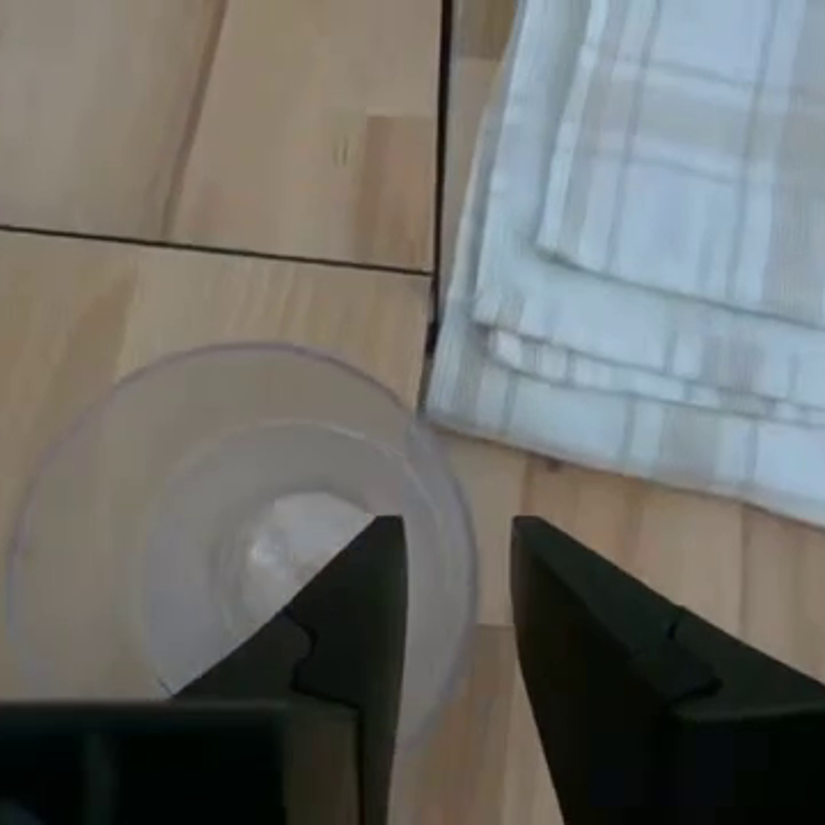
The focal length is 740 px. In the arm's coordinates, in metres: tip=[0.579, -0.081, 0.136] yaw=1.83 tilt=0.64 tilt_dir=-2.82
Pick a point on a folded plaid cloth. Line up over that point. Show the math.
Folded plaid cloth: pixel (796, 230)
Going straight down, the gripper lands at: (453, 589)
Error right in the picture ≈ 0.112 m
Error up in the picture ≈ 0.112 m
Picture right, in the arm's axes = (cos(yaw), sin(yaw)) = (cos(1.83), sin(1.83)) = (-0.256, 0.967)
Picture up, in the arm's axes = (-sin(yaw), cos(yaw)) = (-0.967, -0.256)
Move = error right · picture right + error up · picture up = 0.112 · (-0.256, 0.967) + 0.112 · (-0.967, -0.256) = (-0.137, 0.080) m
New position = tip + move = (0.579, -0.081) + (-0.137, 0.080) = (0.442, -0.001) m
Length of the move = √((-0.137)² + 0.080²) = 0.159 m
Lined up already (within 0.02 m)? 0.159 ≥ 0.02, so no
